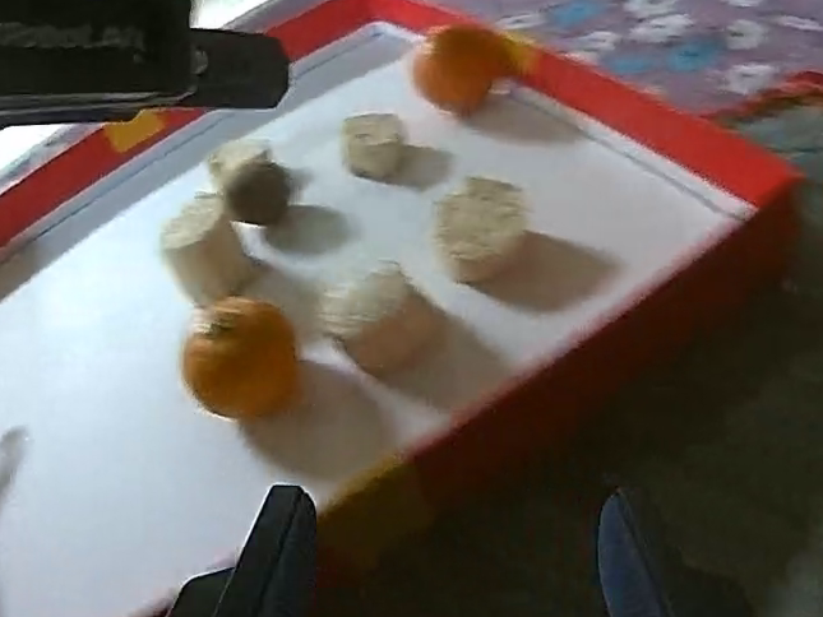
If the camera swivels sideways, in which direction, left or right, is the orange at 244,346 lost before it is ever centred?
Right.
From which side should air be blown at the orange at 244,346 to move it away from the photo's middle, right or left?
Right.
